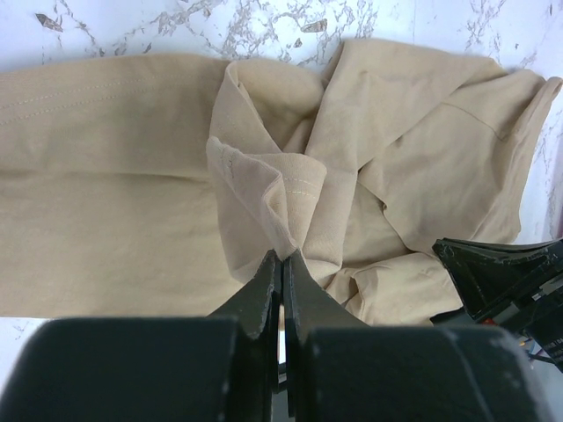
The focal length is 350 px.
Which is at a greater distance from the camera, the spot at column 117, row 311 or the spot at column 392, row 256?
=> The spot at column 392, row 256.
Which is at a greater distance from the camera, the spot at column 129, row 25 or the spot at column 273, row 287?
=> The spot at column 129, row 25.
Which is at a greater distance from the camera, the spot at column 25, row 228 or the spot at column 301, row 124?
=> The spot at column 301, row 124.
Could you estimate how far the spot at column 285, row 61 is from the camera? Report lengths in centimeters.
=> 27 cm.
Tell me the distance between the spot at column 301, row 124 and the spot at column 273, row 287. Report lengths in centimeters.
=> 20 cm.
For the log: distance between the spot at column 25, row 228 and the spot at column 129, row 25? Report lengths in centimeters.
=> 14 cm.
What is the Euclidean distance between the spot at column 392, row 256 and the spot at column 285, row 61? Report lengths in centimeters.
=> 23 cm.
